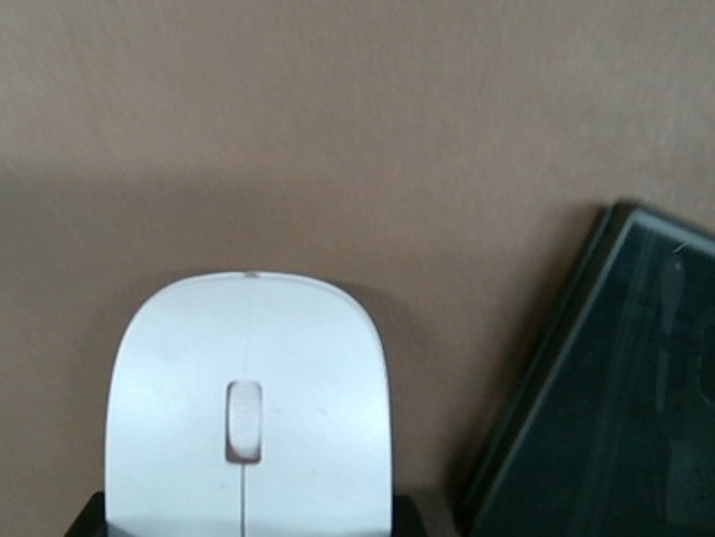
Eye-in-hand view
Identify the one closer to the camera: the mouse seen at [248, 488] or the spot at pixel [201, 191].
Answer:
the mouse seen at [248, 488]
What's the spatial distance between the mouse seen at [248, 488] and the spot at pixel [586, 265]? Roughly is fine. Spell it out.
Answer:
eight centimetres
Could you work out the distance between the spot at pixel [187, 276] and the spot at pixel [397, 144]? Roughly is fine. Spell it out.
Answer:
five centimetres
